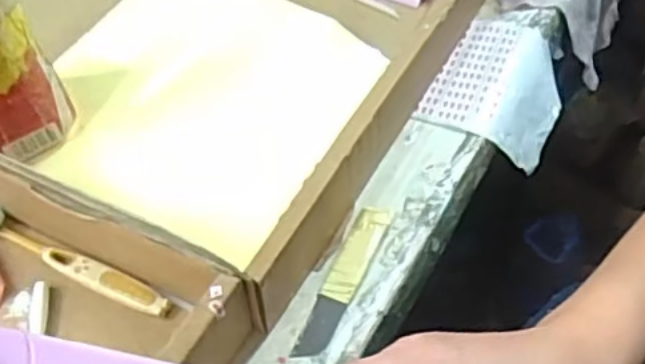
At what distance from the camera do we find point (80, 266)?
0.431 m

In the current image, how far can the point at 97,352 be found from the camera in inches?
8.15

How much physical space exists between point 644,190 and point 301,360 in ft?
2.586

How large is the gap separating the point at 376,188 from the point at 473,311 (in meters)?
0.656

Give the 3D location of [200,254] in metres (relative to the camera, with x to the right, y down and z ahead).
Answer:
(-0.060, 0.036, 0.383)

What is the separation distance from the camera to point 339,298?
1.400ft

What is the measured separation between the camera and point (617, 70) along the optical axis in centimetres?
94.1

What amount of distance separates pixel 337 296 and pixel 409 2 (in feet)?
0.817

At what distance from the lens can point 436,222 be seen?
459 mm

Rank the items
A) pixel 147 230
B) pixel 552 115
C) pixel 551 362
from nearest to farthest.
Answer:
pixel 551 362
pixel 147 230
pixel 552 115

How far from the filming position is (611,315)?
0.998 ft

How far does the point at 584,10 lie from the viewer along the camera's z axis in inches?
24.89

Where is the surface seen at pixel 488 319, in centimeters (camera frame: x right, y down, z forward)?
(24.0, 19.8, 108.3)

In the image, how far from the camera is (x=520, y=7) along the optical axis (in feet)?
1.865

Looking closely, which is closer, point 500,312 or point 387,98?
point 387,98

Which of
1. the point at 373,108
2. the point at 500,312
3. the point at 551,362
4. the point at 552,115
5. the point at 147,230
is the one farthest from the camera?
the point at 500,312

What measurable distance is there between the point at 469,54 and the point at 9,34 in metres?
0.295

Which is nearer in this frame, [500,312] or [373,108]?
[373,108]

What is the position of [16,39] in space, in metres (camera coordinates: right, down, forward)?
(-0.165, -0.077, 0.431)

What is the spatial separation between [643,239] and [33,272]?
0.326 m

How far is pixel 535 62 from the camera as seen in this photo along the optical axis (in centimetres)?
53.9

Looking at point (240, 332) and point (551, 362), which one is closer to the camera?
point (551, 362)

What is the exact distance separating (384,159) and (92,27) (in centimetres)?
23.8
